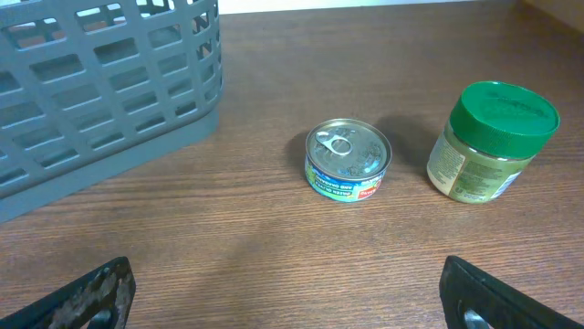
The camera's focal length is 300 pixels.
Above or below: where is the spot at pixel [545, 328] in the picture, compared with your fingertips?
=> Below
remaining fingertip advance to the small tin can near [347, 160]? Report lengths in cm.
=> 16 cm
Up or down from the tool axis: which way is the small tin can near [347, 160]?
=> Down
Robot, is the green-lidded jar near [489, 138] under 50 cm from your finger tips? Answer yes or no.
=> Yes
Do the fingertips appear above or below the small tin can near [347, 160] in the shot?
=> Below
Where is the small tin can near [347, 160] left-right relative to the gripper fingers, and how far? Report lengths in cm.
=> Right: 5 cm
